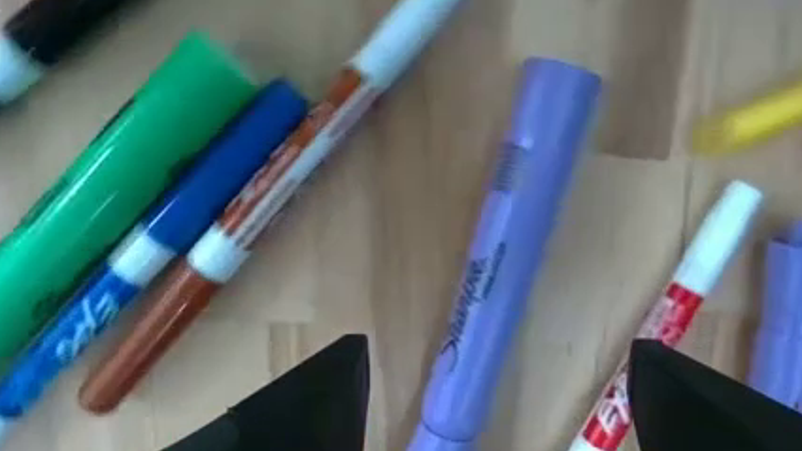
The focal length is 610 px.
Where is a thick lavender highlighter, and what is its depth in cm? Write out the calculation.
Location: (495, 287)
Endpoints: (461, 285), (526, 305)
Size in the image = sqrt((526 - 461)**2 + (305 - 285)**2) = 68 px
True size ~ 1.7 cm
Distance from the camera = focal length * true size / size in the image = 610 * 1.7 / 68 = 15.2 cm
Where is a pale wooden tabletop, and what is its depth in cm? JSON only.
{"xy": [676, 33], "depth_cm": 15.3}
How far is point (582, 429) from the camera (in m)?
0.176
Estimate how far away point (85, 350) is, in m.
0.156
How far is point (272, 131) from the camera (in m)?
0.140
